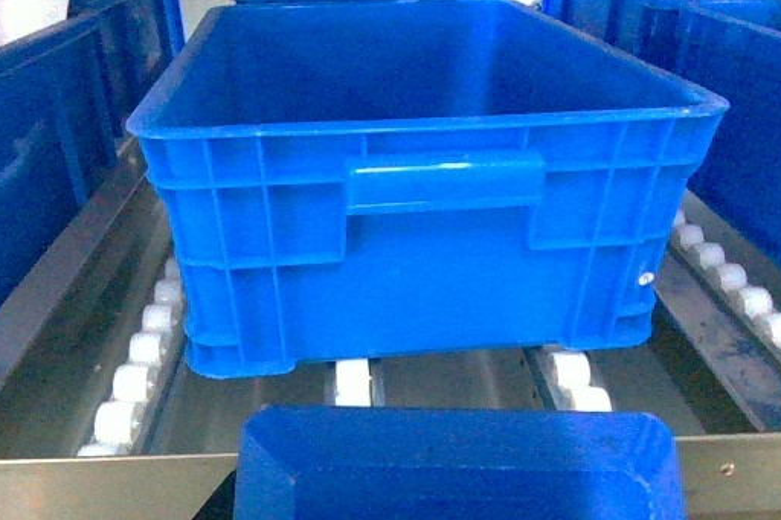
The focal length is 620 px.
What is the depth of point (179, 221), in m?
0.33
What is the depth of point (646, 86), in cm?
38.8
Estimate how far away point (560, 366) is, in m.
0.40
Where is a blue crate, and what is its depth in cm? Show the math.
Location: (386, 179)
Edge pixels: (161, 197), (703, 154)
Size in the image = sqrt((703 - 161)^2 + (197 - 154)^2) = 544 px
Real size ≈ 29.1 cm
Distance from the camera = focal length * real size / size in the image = 620 * 29.1 / 544 = 33.2 cm
